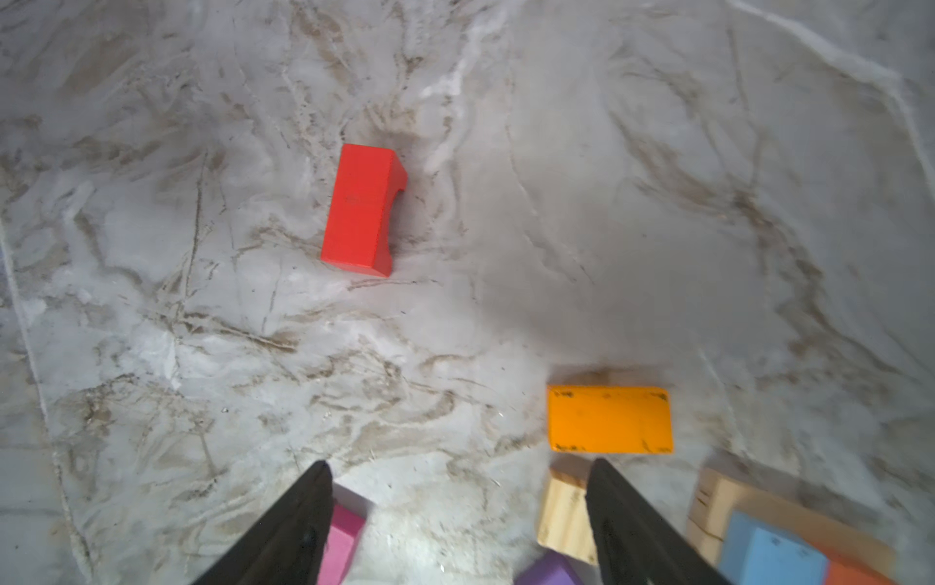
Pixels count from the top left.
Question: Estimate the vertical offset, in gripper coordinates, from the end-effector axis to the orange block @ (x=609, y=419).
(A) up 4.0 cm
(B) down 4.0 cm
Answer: (B) down 4.0 cm

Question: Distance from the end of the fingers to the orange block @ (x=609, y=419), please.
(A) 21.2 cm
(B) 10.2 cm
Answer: (B) 10.2 cm

